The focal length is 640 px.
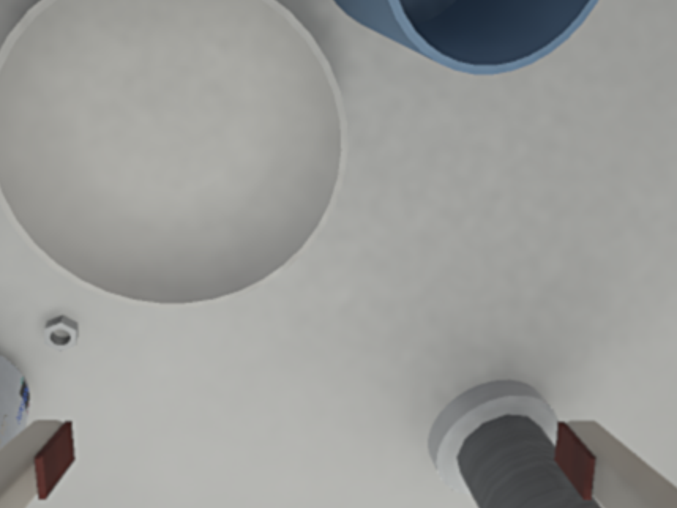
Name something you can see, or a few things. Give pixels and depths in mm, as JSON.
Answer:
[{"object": "nut", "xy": [56, 339], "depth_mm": 339}]

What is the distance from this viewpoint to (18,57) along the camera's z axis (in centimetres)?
24.8

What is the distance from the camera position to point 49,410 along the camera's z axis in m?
0.362

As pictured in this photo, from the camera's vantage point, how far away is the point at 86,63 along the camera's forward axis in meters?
0.278

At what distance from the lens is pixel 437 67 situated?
32.7 centimetres

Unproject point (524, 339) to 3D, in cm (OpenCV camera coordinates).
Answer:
(12.2, 5.7, 42.4)

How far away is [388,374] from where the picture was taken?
1.345 feet

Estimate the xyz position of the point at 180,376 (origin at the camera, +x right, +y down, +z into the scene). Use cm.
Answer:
(-9.3, 7.2, 37.3)

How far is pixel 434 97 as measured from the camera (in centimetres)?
33.4

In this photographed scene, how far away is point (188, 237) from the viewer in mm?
322

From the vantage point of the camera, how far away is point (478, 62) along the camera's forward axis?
9.09 inches

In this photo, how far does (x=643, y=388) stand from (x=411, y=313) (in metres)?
0.204
